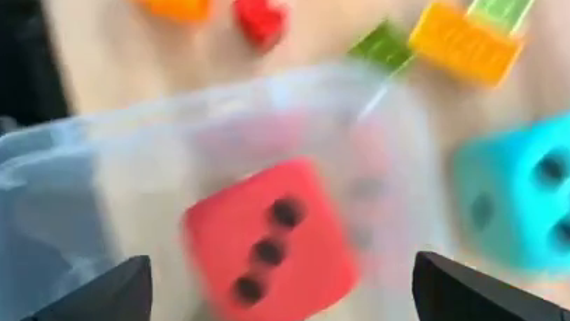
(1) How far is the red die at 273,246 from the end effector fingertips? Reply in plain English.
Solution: That's about 13 centimetres.
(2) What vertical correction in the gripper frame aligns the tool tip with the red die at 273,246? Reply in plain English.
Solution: Move the gripper 5 centimetres down.
